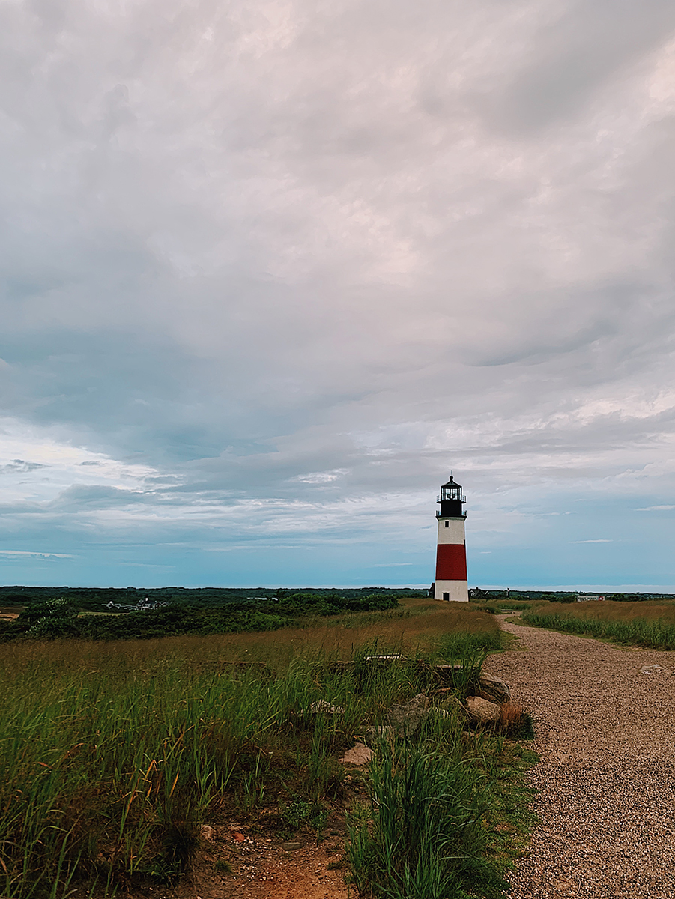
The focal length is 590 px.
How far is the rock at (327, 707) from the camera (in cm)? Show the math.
Edges: (310, 707), (344, 709)
Physical span ~ 37.6 cm
Span in the image = sqrt((344 - 310)**2 + (709 - 707)**2) = 34 px
Depth = focal length * physical span / span in the image = 590 * 37.6 / 34 = 652.5 cm
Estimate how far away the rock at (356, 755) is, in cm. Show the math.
Edges: (339, 760), (371, 760)
Physical span ~ 32.4 cm
Span in the image = 371 - 339 = 32 px
Depth = focal length * physical span / span in the image = 590 * 32.4 / 32 = 597.4 cm
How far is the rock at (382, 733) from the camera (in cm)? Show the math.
Edges: (365, 735), (394, 734)
Physical span ~ 28.7 cm
Span in the image = sqrt((394 - 365)**2 + (735 - 734)**2) = 29 px
Depth = focal length * physical span / span in the image = 590 * 28.7 / 29 = 583.9 cm
